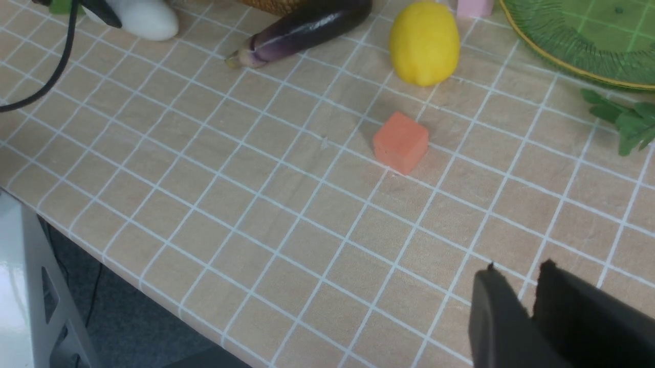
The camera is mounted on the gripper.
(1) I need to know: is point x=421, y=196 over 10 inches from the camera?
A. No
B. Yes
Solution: B
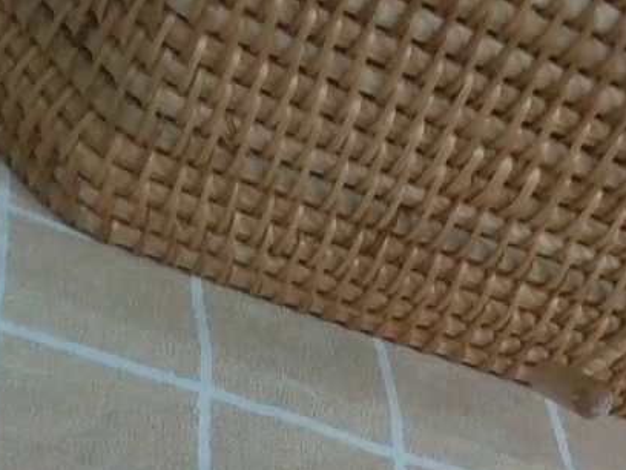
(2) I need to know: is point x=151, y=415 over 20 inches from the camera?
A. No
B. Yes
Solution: A
